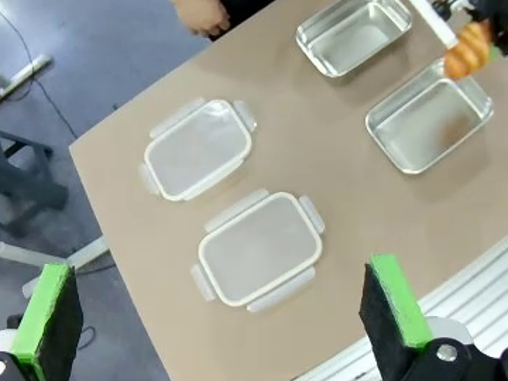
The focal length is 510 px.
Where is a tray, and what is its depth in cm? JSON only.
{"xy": [369, 20], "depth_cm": 89.3}
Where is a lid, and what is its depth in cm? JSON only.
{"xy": [202, 144], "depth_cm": 91.2}
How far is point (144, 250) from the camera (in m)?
0.876
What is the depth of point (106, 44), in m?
2.275
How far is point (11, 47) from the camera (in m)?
2.508
